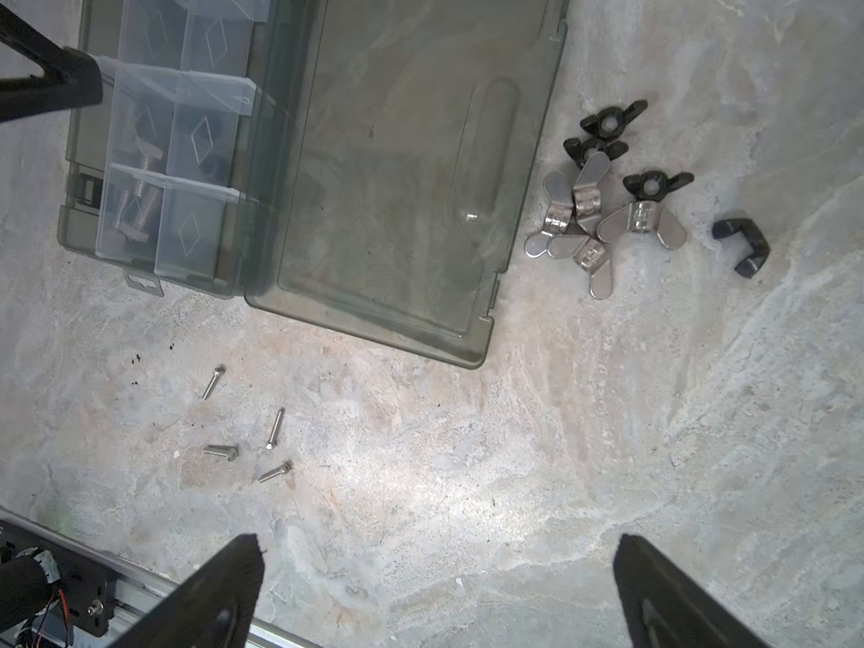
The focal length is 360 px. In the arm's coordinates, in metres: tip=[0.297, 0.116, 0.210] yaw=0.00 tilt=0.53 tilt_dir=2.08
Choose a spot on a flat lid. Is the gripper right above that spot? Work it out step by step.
Flat lid: pixel (402, 168)
Where the gripper would land: (502, 410)
Error right in the picture ~ -0.079 m
Error up in the picture ~ 0.183 m
Picture right, in the arm's axes = (cos(yaw), sin(yaw)) = (cos(0.00), sin(0.00)) = (1.000, 0.000)
Picture up, in the arm's axes = (-sin(yaw), cos(yaw)) = (0.000, 1.000)
Move = error right * picture right + error up * picture up = -0.079 * (1.000, 0.000) + 0.183 * (0.000, 1.000) = (-0.079, 0.183) m
New position = tip + move = (0.297, 0.116) + (-0.079, 0.183) = (0.218, 0.299) m
Distance to move = sqrt((-0.079)**2 + 0.183**2) = 0.199 m
Lined up (within 0.02 m)? 0.199 >= 0.02, so no
